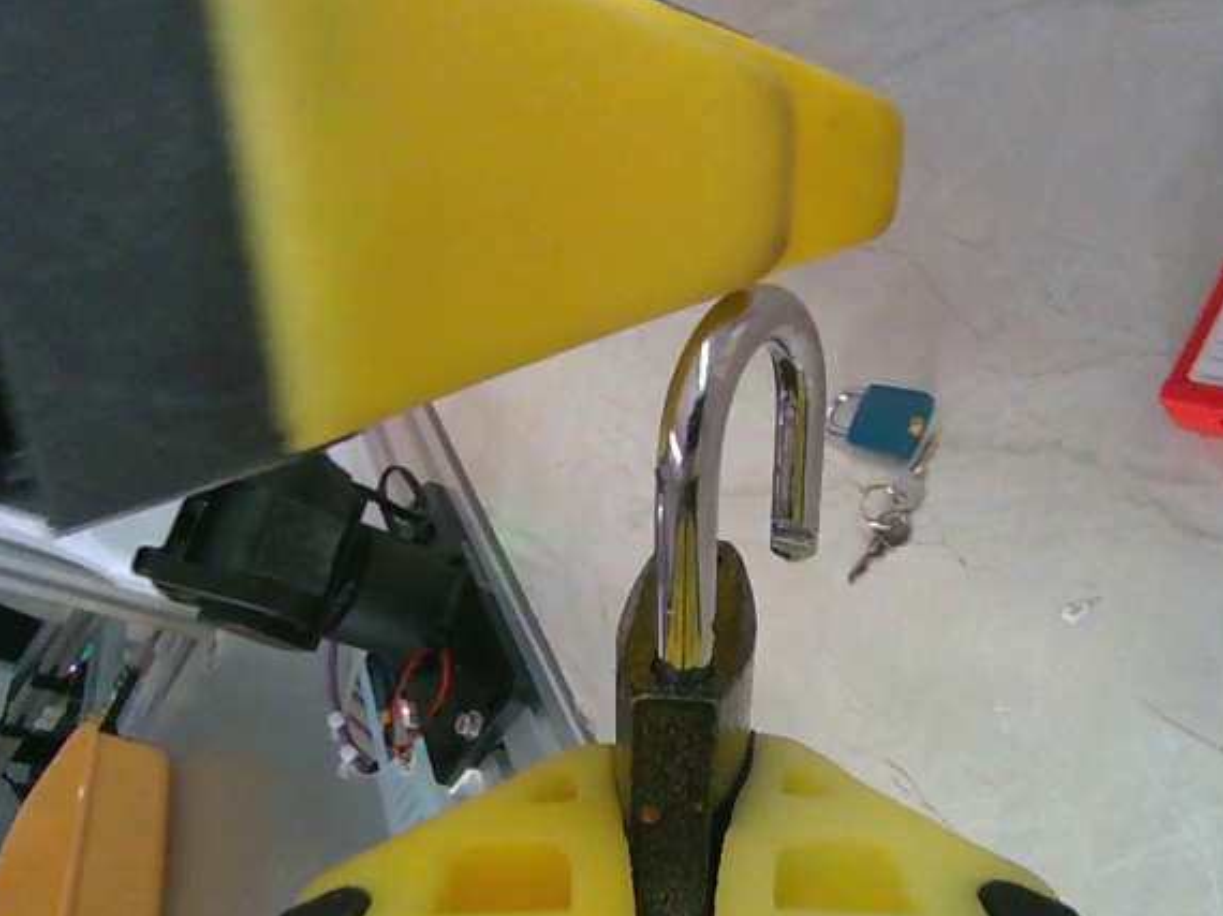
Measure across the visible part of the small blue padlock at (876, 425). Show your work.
True size ~ 2.4 cm
Opposite edges: (869, 449), (888, 387)
Size in pixels = sqrt((888 - 869)**2 + (449 - 387)**2) = 65 px
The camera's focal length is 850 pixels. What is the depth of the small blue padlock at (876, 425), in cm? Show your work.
Depth = focal length * true size / size in pixels = 850 * 2.4 / 65 = 31.4 cm
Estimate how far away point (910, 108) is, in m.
0.372
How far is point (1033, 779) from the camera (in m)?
0.228
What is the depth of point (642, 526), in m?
0.386
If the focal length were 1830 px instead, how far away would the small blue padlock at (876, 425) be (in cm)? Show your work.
Depth = focal length * true size / size in pixels = 1830 * 2.4 / 65 = 67.6 cm
